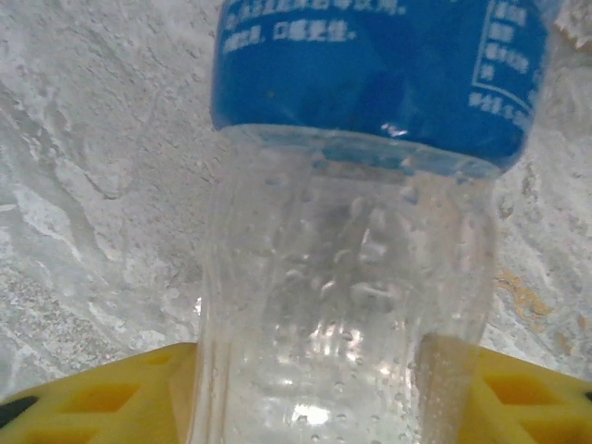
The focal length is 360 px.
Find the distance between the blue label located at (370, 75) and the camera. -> approx. 7 cm
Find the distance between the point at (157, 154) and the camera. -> approx. 12 cm
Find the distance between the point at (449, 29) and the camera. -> approx. 7 cm
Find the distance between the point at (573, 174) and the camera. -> approx. 11 cm
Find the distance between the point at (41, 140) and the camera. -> approx. 12 cm
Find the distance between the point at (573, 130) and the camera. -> approx. 11 cm
